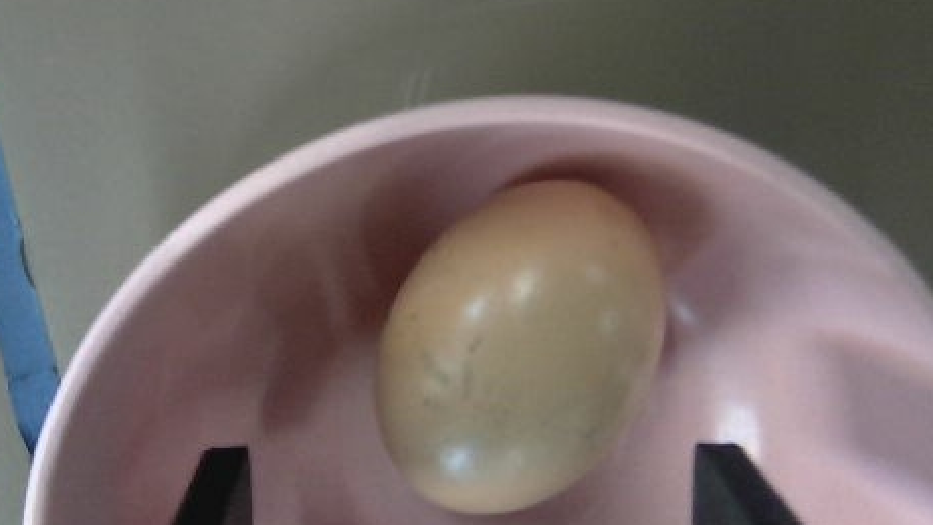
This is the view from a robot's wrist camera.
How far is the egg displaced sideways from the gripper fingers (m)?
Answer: 0.007 to the right
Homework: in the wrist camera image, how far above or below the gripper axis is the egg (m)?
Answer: 0.028 up
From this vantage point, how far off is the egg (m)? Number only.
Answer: 0.146
